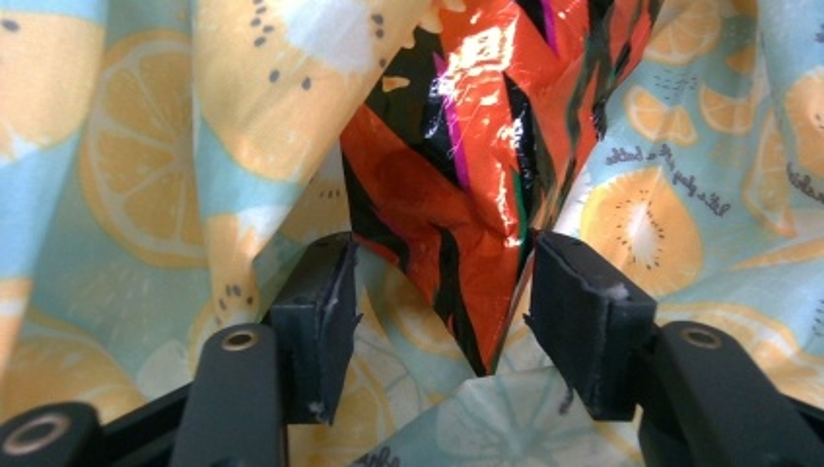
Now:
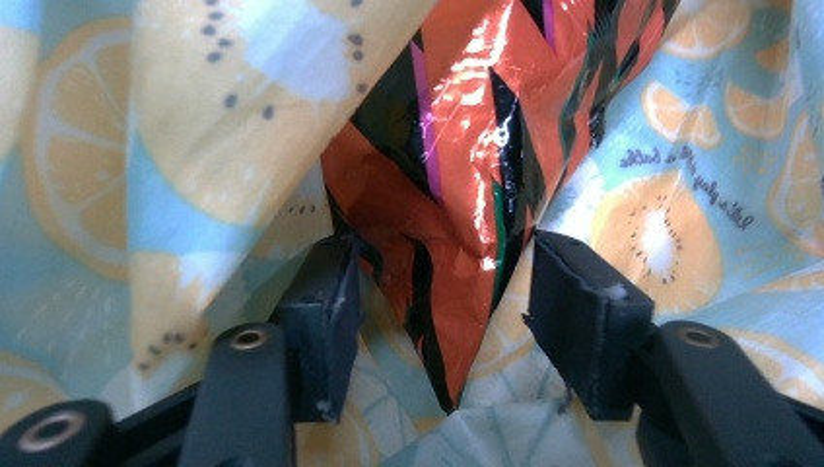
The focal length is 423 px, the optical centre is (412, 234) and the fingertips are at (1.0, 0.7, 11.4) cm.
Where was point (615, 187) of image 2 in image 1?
[601, 183]
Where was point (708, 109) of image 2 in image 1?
[684, 111]
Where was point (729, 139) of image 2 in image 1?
[705, 136]
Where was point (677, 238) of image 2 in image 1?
[659, 228]
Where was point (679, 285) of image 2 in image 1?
[662, 269]
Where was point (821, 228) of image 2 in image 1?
[790, 211]
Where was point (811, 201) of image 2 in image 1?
[780, 187]
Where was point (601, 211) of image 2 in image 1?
[589, 204]
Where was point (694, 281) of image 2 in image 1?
[677, 265]
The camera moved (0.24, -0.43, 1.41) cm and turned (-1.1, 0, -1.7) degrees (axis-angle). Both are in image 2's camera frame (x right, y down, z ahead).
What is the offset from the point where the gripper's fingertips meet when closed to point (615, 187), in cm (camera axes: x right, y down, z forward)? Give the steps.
Match in image 1: (601, 183)
Lens distortion: small, but the point shifts too little to triangulate reliably
Estimated depth ≈ 15.1 cm
Right of the camera = (x - centre x) · depth / focal length = (615 - 412) · 15.1 / 423 = 7.2 cm
Down from the camera = (y - centre y) · depth / focal length = (187 - 234) · 15.1 / 423 = -1.7 cm
Offset = (right, down, depth) - fingertips = (7.2, -1.7, 15.1) - (1.0, 0.7, 11.4) = (6.2, -2.4, 3.7) cm
Is that point where the fingertips would close? no
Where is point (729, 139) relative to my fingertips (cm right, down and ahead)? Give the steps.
Match in image 1: (705, 136)
Lens distortion: small
Corrected for the turn = (705, 136) rotated by (1.1, 0, 1.7) degrees = (709, 136)
Disparity in x = 709 - 729 = -20 px
Pixels from centre = 709 - 412 = 297 px
Depth = (focal length · move right - pixels from centre · move ahead) / disparity = (423 · 0.24 - 297 · 1.41) / (-20) = (101.52 - 418.77) / (-20) = -317.25 / (-20) = 15.9 cm
Right of the camera ≈ 12.1 cm
Down from the camera ≈ -3.6 cm
Offset = (right, down, depth) - fingertips = (12.1, -3.6, 15.9) - (1.0, 0.7, 11.4) = (11.1, -4.3, 4.5) cm
Is that point where the fingertips would close? no
